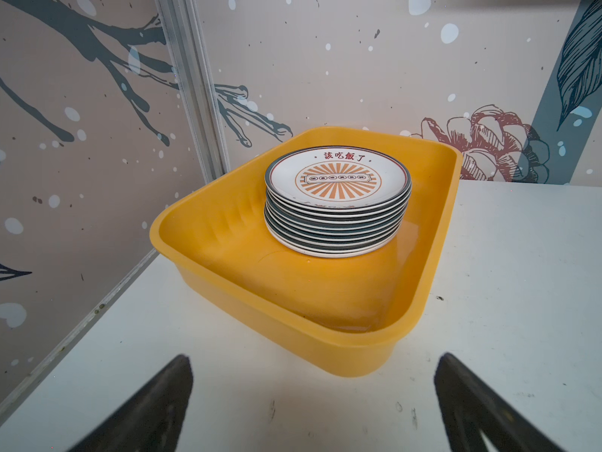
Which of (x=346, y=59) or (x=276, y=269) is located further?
(x=346, y=59)

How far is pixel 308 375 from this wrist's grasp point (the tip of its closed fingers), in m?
0.12

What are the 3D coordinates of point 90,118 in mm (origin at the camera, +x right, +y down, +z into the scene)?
(-240, -115, 299)

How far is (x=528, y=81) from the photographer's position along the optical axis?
356 mm

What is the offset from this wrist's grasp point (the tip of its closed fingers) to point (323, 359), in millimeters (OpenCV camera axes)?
(12, 37, 82)

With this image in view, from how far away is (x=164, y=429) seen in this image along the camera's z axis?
0.275 ft

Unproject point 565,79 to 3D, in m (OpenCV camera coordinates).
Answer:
(0.385, -0.199, 0.346)

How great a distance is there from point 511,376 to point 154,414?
9.31 inches

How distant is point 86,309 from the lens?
31.4 centimetres

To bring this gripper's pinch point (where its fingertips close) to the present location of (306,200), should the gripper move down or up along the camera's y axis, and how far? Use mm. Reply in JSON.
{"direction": "up", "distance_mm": 76}

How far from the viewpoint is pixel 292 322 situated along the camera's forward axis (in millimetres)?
154

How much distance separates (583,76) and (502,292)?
34.5 cm

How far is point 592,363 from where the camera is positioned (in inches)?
7.44

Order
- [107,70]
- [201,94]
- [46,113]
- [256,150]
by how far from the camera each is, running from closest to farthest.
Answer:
[46,113], [107,70], [201,94], [256,150]

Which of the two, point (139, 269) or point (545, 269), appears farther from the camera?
point (139, 269)

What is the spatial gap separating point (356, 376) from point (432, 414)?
5.6 centimetres

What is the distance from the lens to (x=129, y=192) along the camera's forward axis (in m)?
0.36

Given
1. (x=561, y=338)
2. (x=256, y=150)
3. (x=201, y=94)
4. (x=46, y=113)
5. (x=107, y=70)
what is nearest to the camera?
(x=561, y=338)

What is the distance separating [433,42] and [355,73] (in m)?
0.12

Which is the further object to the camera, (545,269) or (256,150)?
(256,150)

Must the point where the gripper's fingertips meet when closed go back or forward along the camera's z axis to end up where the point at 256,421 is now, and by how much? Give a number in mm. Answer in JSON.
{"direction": "forward", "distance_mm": 84}

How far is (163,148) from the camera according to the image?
0.41 m

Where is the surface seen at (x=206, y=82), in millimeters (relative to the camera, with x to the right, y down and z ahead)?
(-164, -234, 445)

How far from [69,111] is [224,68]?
0.789 ft

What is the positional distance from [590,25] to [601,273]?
1.010ft

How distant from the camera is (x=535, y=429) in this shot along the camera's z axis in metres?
0.06

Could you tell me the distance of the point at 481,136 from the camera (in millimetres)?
405
